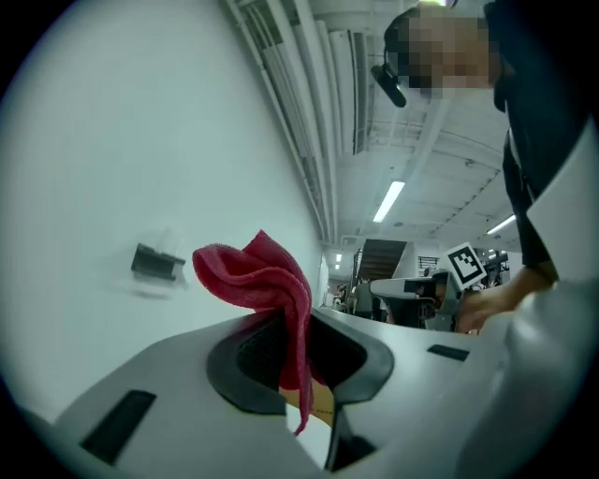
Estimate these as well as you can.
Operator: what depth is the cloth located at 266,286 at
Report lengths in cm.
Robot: 9 cm
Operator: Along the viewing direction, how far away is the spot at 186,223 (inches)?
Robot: 20 in
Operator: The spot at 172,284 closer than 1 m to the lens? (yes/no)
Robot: yes
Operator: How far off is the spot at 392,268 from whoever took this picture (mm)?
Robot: 3692 mm
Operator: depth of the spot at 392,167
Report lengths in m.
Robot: 1.62 m
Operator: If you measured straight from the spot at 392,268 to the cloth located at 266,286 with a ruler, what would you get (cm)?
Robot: 467 cm
